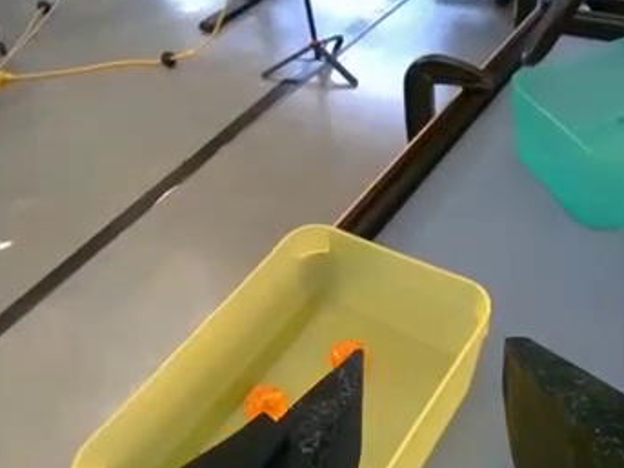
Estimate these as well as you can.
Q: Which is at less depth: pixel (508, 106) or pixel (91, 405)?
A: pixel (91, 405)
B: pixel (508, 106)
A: B
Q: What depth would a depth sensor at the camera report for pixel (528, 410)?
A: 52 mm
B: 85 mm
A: B
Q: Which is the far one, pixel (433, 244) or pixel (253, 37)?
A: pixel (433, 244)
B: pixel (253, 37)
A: B
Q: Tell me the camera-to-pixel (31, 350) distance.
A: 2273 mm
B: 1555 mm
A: B
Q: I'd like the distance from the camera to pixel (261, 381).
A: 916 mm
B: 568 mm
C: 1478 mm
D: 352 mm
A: D
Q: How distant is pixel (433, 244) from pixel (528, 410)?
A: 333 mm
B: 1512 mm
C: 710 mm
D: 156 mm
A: A
